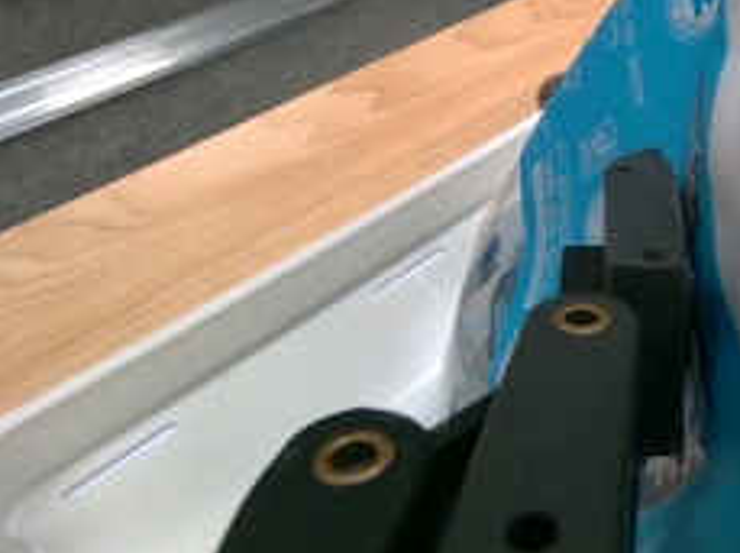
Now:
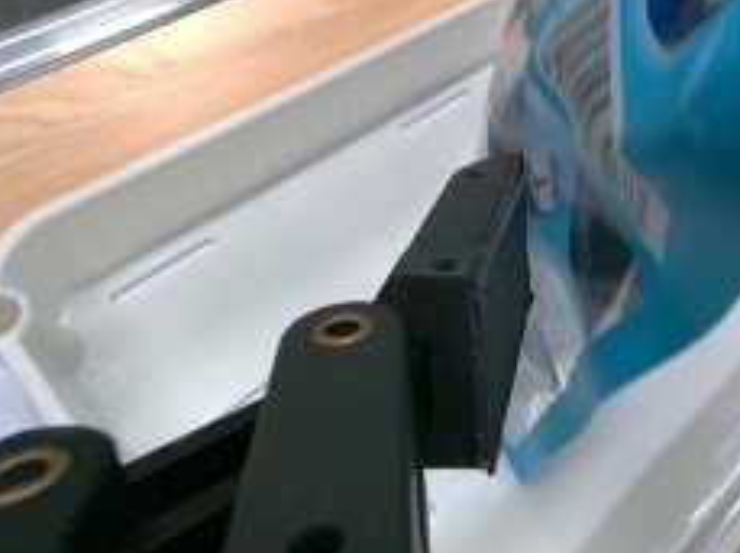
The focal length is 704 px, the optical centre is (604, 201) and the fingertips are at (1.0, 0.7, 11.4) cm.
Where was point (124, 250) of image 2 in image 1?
[80, 442]
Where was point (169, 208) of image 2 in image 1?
[131, 397]
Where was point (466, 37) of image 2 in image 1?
[444, 199]
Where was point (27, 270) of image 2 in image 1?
out of view
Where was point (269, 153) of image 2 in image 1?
[238, 332]
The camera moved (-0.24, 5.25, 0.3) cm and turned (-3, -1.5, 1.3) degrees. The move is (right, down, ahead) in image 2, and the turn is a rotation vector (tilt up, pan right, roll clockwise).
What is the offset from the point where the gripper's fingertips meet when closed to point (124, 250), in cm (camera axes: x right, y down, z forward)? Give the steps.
In image 1: (80, 442)
Lens distortion: small
With the camera's turn undone = (80, 442) rotated by (3, 1.5, -1.3) degrees = (121, 409)
Shift in y = 409 - 250 = 159 px
Pixels from centre = 409 - 201 = 208 px
Depth = (focal length · move down - pixels from centre · move ahead) / shift = (704 · 5.25 - 208 · 0.3) / 159 = (3696 - 62.4) / 159 = 3633.6 / 159 = 22.9 cm
Right of the camera ≈ -15.8 cm
Down from the camera ≈ 1.6 cm
Offset = (right, down, depth) - fingertips = (-15.8, 1.6, 22.9) - (1.0, 0.7, 11.4) = (-16.8, 0.9, 11.5) cm
Between the fingers? no
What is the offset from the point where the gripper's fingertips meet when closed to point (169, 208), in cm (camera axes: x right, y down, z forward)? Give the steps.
In image 1: (131, 397)
Lens distortion: small
With the camera's turn undone = (131, 397) rotated by (3, 1.5, -1.3) degrees = (167, 365)
Shift in y = 365 - 208 = 157 px
Pixels from centre = 365 - 201 = 164 px
Depth = (focal length · move down - pixels from centre · move ahead) / shift = (704 · 5.25 - 164 · 0.3) / 157 = (3696 - 49.2) / 157 = 3646.8 / 157 = 23.2 cm
Right of the camera ≈ -14.5 cm
Down from the camera ≈ 0.3 cm
Offset = (right, down, depth) - fingertips = (-14.5, 0.3, 23.2) - (1.0, 0.7, 11.4) = (-15.5, -0.4, 11.8) cm
Between the fingers? no
